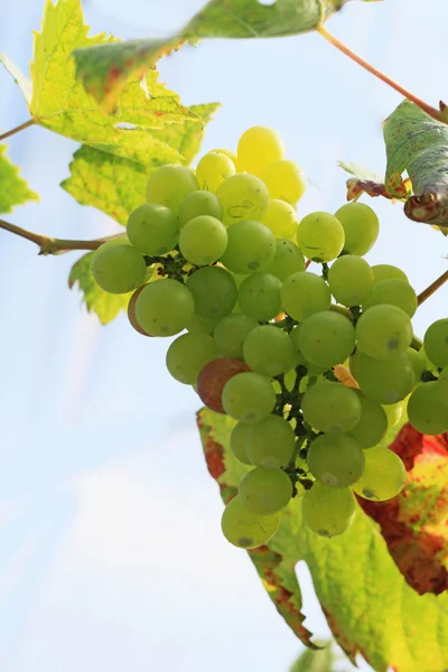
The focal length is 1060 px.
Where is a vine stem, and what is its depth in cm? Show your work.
Pixel: (379, 74)
Endpoints: (316, 28), (441, 119)
Apparent size = sqrt((441 - 316)^2 + (119 - 28)^2) = 155 px
Real size ≈ 4.4 cm
Distance = focal length * real size / apparent size = 1060 * 4.4 / 155 = 30.1 cm
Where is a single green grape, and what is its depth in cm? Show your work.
Pixel: (246, 525)
Endpoints: (222, 518), (274, 533)
Apparent size = sqrt((274 - 222)^2 + (533 - 518)^2) = 54 px
Real size ≈ 1.5 cm
Distance = focal length * real size / apparent size = 1060 * 1.5 / 54 = 29.4 cm
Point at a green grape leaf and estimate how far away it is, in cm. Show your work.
Pixel: (127, 174)
Endpoints: (76, 198), (217, 106)
Apparent size = sqrt((217 - 76)^2 + (198 - 106)^2) = 168 px
Real size ≈ 6.3 cm
Distance = focal length * real size / apparent size = 1060 * 6.3 / 168 = 39.8 cm
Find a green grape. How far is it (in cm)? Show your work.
Pixel: (383, 376)
Endpoints: (350, 365), (413, 386)
Apparent size = sqrt((413 - 350)^2 + (386 - 365)^2) = 66 px
Real size ≈ 1.7 cm
Distance = focal length * real size / apparent size = 1060 * 1.7 / 66 = 27.3 cm
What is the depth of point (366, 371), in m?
0.266
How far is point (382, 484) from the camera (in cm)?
28.0
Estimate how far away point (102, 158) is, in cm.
39.0
